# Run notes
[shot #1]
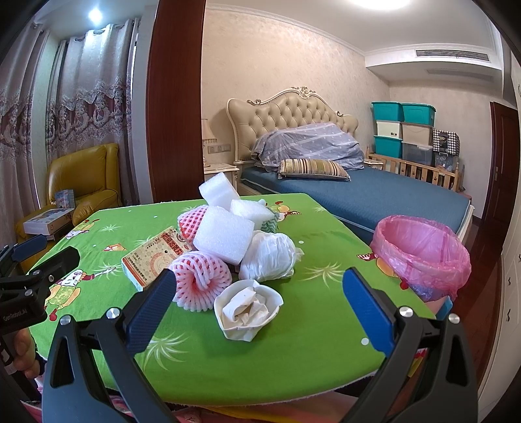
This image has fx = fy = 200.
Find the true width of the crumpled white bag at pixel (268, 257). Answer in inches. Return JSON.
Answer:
{"value_in": 2.5}
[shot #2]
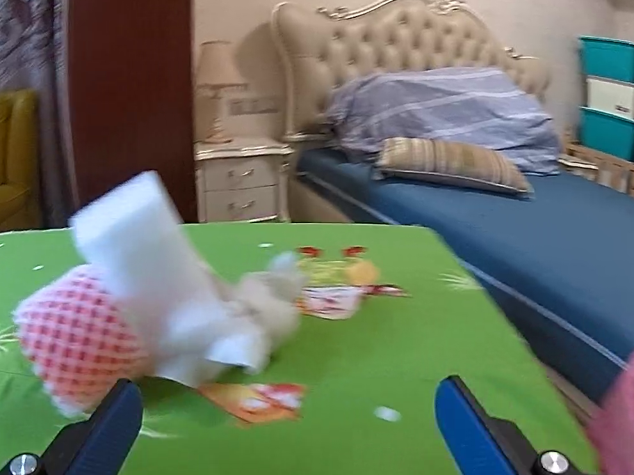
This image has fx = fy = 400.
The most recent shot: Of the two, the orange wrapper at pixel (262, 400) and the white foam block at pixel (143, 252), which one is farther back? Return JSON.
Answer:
{"value": "orange wrapper"}
